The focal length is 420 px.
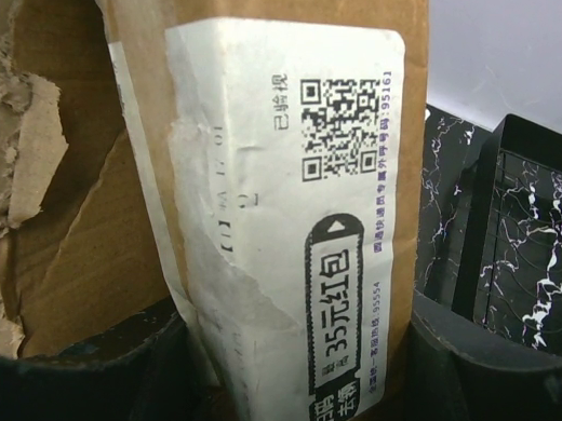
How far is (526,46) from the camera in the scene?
0.49 metres

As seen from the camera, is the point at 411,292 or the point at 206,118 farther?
the point at 411,292

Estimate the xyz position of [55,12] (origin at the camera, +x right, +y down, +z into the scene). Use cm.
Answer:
(-4.8, -4.2, 9.2)

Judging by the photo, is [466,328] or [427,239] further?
[427,239]

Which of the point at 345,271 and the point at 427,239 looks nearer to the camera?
the point at 345,271

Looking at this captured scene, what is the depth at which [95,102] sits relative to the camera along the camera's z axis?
10.2 cm

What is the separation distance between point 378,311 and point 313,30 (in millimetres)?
54

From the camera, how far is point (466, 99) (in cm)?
58.1

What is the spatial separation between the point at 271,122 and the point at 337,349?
0.04 m

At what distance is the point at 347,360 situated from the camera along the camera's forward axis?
0.08 m

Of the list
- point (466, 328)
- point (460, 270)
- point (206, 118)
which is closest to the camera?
point (206, 118)

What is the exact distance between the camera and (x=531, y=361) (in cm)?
6.2

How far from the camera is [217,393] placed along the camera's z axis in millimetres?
87

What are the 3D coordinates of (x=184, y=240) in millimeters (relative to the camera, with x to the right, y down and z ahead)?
(-17, 5, 76)

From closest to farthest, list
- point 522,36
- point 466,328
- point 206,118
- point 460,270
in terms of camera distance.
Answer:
point 206,118 < point 466,328 < point 460,270 < point 522,36

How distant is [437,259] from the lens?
448mm

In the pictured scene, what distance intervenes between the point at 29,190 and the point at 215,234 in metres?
0.05

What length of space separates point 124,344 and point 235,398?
23 millimetres

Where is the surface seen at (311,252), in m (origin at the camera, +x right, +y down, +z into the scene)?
(0.005, 0.007, 0.072)

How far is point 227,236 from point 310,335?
0.083 ft

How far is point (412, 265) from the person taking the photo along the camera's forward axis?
0.284 ft

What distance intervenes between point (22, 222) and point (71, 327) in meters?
0.03

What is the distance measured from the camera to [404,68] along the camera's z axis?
2.88 inches
